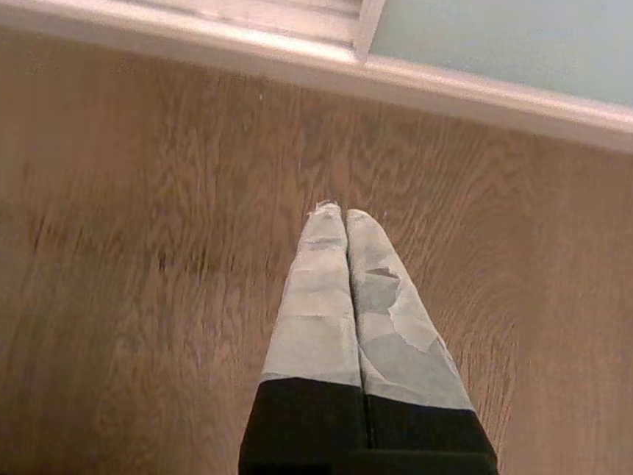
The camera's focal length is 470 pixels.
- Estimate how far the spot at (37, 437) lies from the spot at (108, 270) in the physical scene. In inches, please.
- 8.9 in
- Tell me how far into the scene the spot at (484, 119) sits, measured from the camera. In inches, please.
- 26.7 in
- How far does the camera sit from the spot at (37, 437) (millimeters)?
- 579 mm
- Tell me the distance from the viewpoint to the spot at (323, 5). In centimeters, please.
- 61.2 cm
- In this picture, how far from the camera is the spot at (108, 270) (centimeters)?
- 61.5 cm
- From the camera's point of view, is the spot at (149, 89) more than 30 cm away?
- yes
